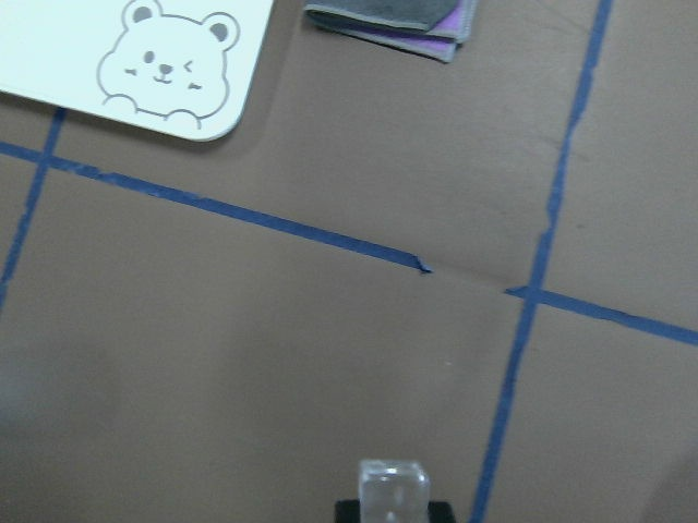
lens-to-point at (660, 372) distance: 34.8 centimetres
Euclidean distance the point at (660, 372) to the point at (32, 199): 49.2 centimetres
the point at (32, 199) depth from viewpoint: 40.6 centimetres
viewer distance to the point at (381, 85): 38.9 centimetres
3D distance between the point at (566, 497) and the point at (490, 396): 8.4 centimetres
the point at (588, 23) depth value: 37.9 centimetres
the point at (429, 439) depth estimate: 35.8 centimetres
